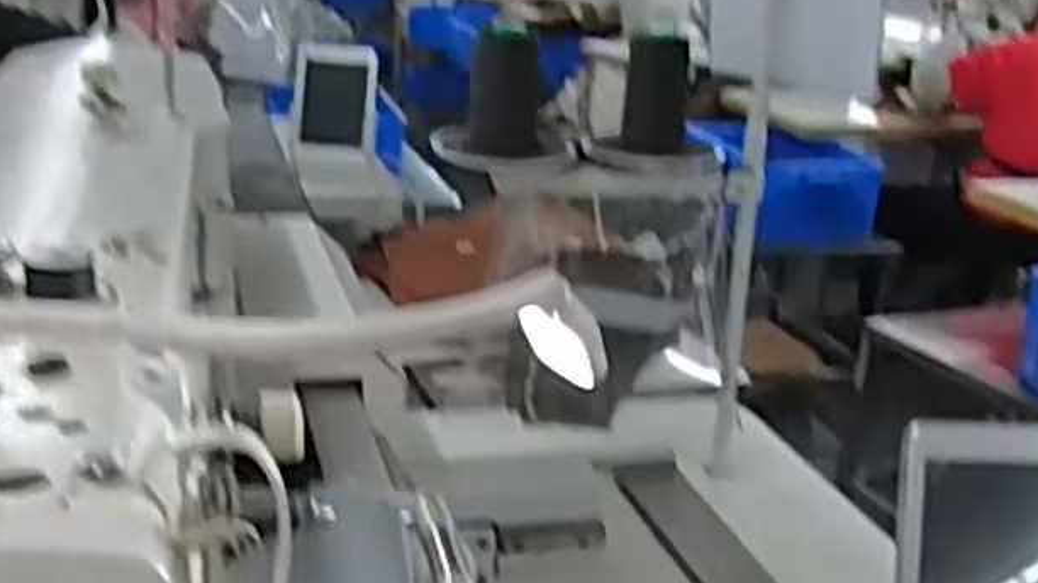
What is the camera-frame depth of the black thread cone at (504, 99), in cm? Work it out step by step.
Edges: (506, 25), (505, 158)
True span across the view ~ 11.2 cm
Span in pixels = sqrt((506 - 505)**2 + (158 - 25)**2) = 133 px
Focal length ~ 1200 px
Depth = focal length * true span / span in pixels = 1200 * 11.2 / 133 = 101.1 cm
